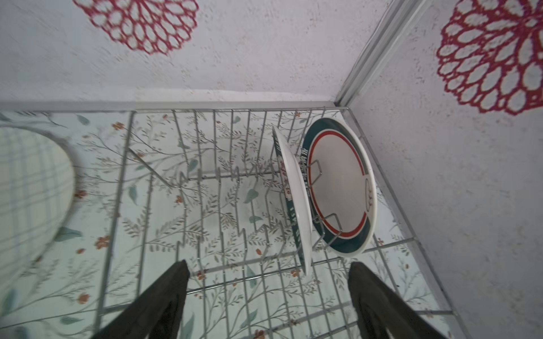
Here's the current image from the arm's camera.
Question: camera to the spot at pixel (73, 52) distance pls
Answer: Approximately 32.2 centimeters.

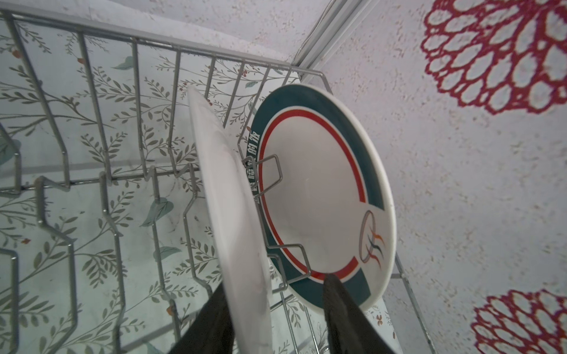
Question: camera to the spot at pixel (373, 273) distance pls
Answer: Approximately 12.1 centimeters.

